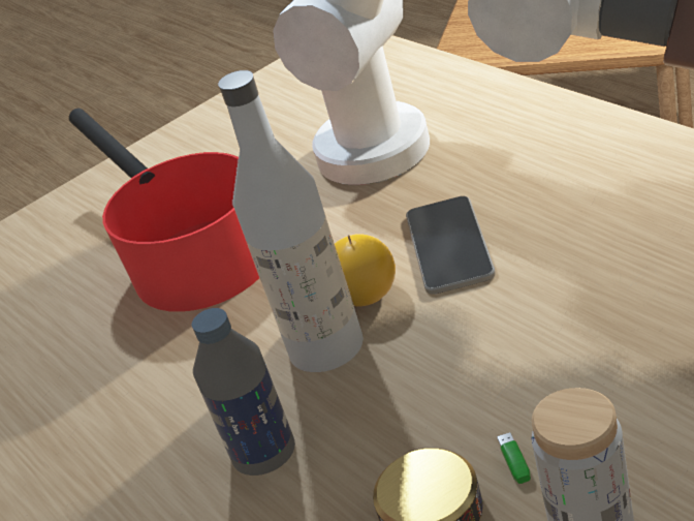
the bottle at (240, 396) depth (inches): 36.9
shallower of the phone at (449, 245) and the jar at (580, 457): jar
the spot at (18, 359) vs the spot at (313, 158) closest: spot at (18, 359)
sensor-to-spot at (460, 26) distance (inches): 82.1
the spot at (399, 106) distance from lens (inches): 54.4
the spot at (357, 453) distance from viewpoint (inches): 38.7
